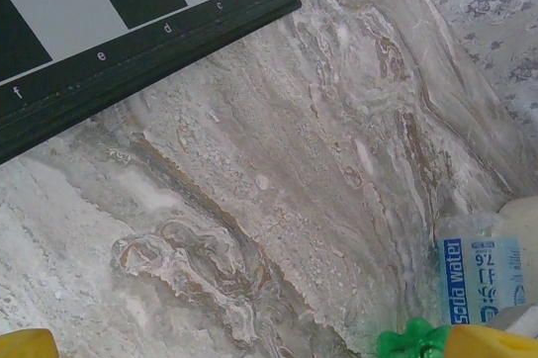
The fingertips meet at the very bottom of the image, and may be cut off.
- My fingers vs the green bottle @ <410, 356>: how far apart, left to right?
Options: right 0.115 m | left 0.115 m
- right 0.115 m
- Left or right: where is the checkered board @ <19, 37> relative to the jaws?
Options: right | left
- left
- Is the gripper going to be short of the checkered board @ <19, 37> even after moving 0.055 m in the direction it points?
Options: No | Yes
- Yes
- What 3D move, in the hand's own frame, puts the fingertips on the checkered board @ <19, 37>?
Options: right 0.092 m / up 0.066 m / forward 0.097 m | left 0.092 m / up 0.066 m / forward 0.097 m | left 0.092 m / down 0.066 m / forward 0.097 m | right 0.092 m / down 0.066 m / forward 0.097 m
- left 0.092 m / up 0.066 m / forward 0.097 m
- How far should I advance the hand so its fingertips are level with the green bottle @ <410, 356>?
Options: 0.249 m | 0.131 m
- 0.131 m
